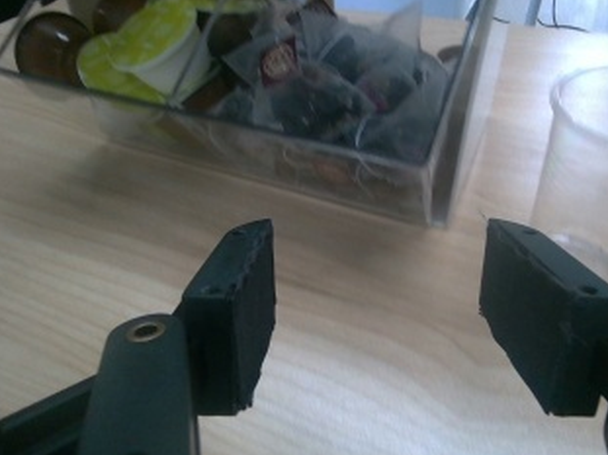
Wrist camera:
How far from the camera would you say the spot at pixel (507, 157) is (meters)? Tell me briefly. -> The spot at pixel (507, 157) appears at a camera distance of 0.270 meters.
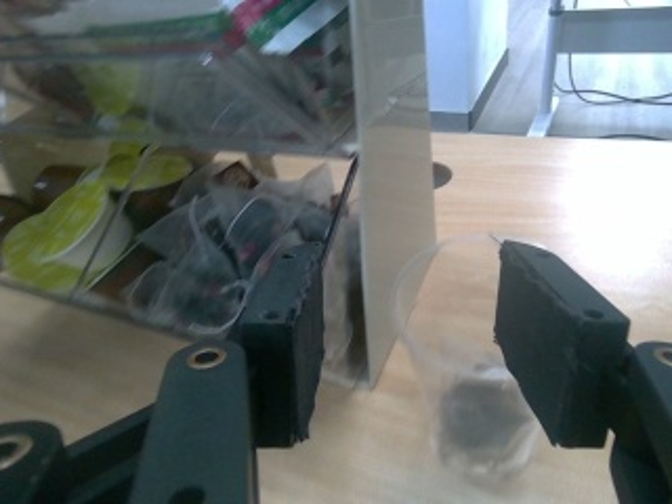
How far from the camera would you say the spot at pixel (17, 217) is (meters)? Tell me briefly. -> The spot at pixel (17, 217) appears at a camera distance of 0.300 meters.
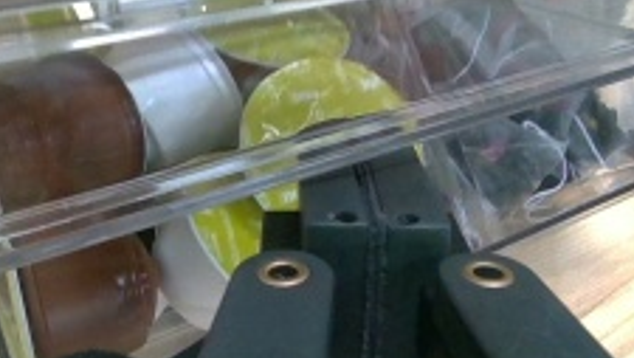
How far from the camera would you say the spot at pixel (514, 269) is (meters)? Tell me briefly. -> The spot at pixel (514, 269) appears at a camera distance of 0.080 meters.
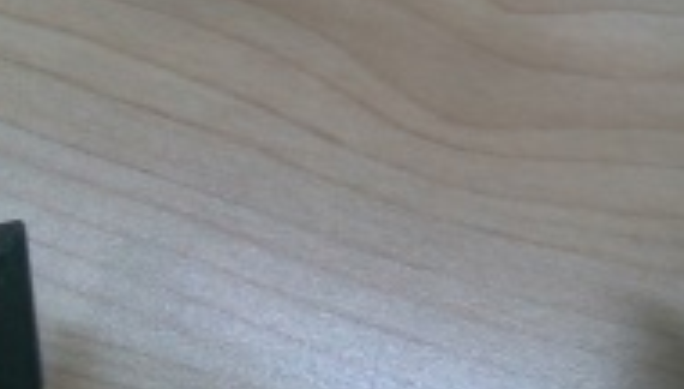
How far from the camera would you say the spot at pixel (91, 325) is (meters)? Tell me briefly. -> The spot at pixel (91, 325) appears at a camera distance of 0.103 meters.
